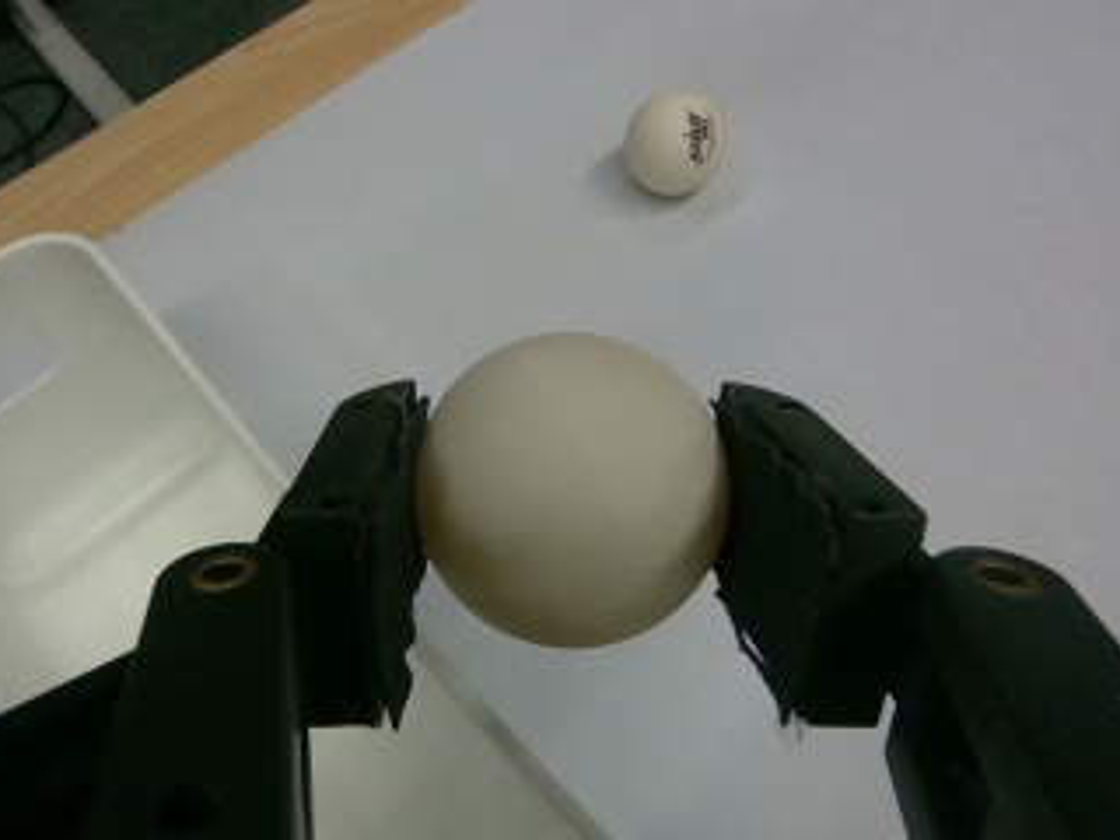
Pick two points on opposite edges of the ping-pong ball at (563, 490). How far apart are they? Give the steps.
Real span ~ 3.8 cm
Opposite edges: (418, 490), (726, 490)
Apparent span = 726 - 418 = 308 px
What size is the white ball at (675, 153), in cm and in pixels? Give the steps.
Real span ~ 3.7 cm
Opposite edges: (675, 92), (675, 194)
Apparent span = 194 - 92 = 102 px
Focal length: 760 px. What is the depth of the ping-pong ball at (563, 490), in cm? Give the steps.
Depth = focal length * real span / apparent span = 760 * 3.8 / 308 = 9.4 cm
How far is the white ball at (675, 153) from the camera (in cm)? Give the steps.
Depth = focal length * real span / apparent span = 760 * 3.7 / 102 = 27.6 cm
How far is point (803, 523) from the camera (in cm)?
7.8
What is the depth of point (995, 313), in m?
0.278
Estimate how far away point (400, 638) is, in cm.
8.6
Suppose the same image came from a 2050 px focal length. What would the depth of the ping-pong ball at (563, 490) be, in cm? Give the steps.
Depth = focal length * real span / apparent span = 2050 * 3.8 / 308 = 25.3 cm
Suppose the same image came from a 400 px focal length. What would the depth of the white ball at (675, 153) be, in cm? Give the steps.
Depth = focal length * real span / apparent span = 400 * 3.7 / 102 = 14.5 cm
